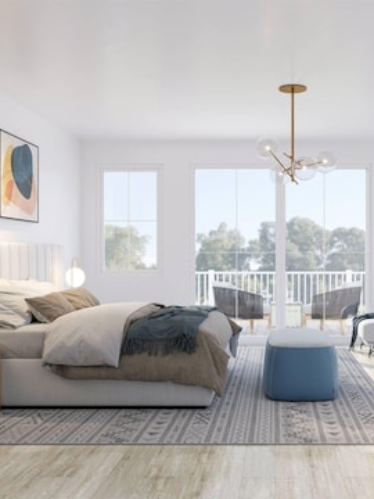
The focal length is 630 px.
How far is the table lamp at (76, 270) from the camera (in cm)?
671.9
